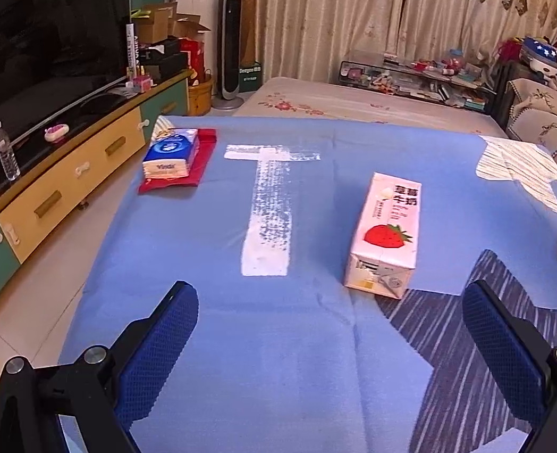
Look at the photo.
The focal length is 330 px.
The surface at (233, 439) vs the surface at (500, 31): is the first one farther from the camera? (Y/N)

N.

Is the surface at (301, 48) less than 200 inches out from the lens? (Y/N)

Y.

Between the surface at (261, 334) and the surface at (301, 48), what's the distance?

Roughly 110.2 inches.

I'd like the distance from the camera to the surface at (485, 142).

Roughly 16.1 inches.

